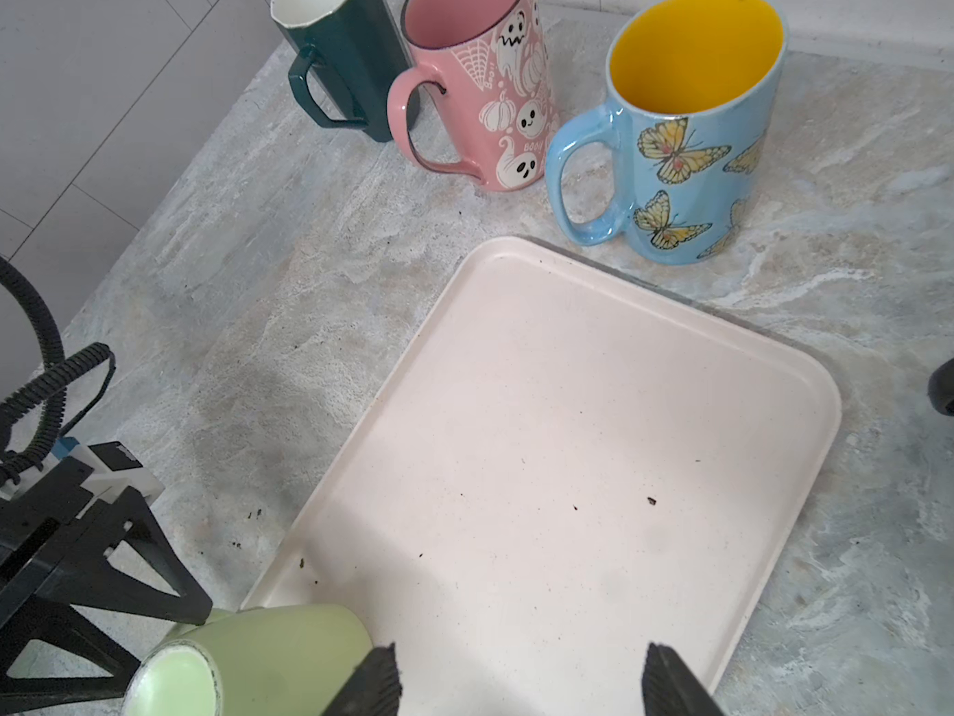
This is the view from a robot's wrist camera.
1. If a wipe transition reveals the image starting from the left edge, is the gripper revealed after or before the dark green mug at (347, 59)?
After
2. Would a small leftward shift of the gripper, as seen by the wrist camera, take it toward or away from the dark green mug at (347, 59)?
Toward
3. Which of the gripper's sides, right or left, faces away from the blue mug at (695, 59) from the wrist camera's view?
Left
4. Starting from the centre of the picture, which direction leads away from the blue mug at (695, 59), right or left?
Left
